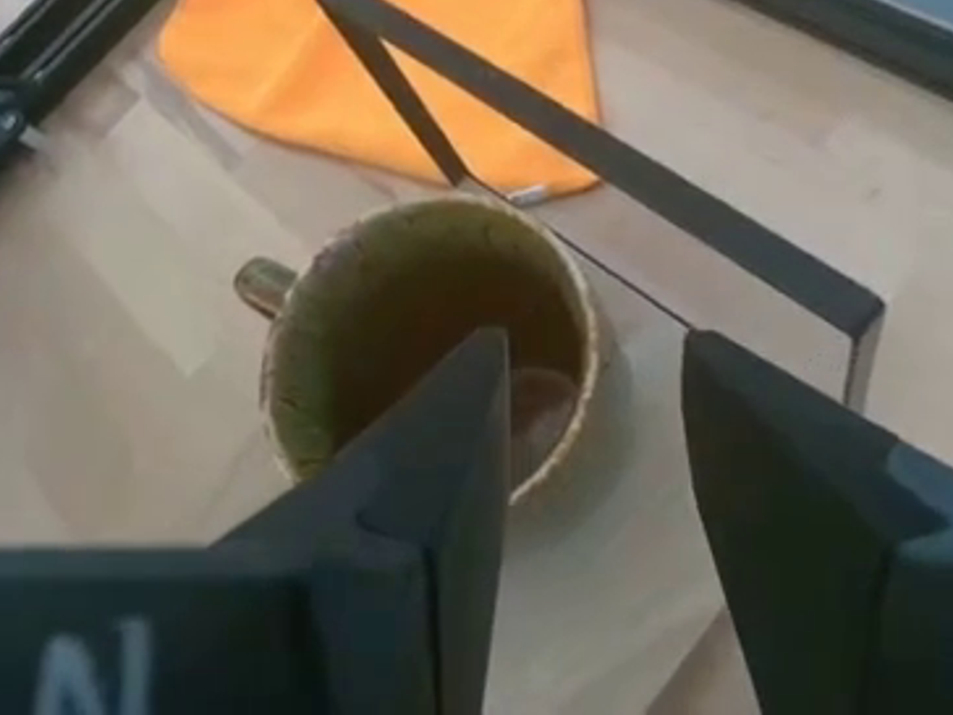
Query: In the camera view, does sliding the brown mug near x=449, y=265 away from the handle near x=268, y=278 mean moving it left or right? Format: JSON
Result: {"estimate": "right"}
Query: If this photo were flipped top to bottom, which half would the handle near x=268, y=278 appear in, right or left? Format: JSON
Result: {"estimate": "left"}
